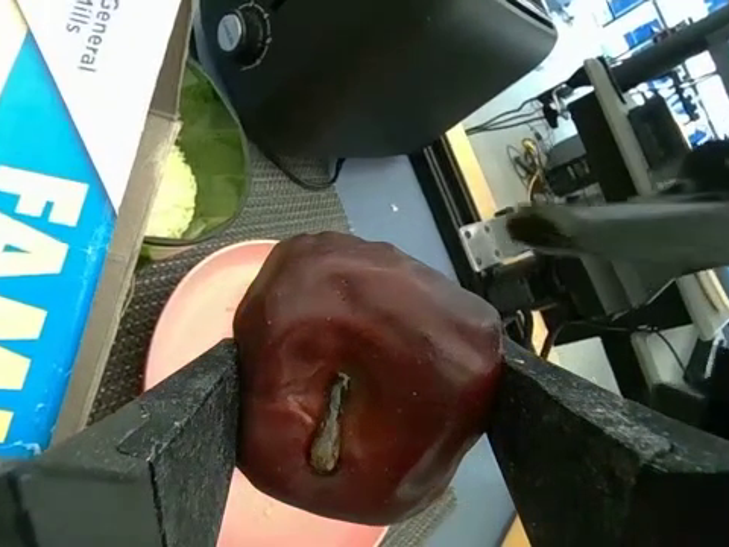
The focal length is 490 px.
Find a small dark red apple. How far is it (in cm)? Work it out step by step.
Location: (366, 336)
Edges: (319, 514), (395, 250)
Size in the image = sqrt((395 - 319)^2 + (514 - 250)^2) = 275 px
Actual size: about 5.4 cm
Depth = focal length * actual size / size in the image = 490 * 5.4 / 275 = 9.6 cm
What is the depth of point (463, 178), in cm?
58.0
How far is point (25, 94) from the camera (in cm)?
9.0
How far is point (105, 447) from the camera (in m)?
0.063
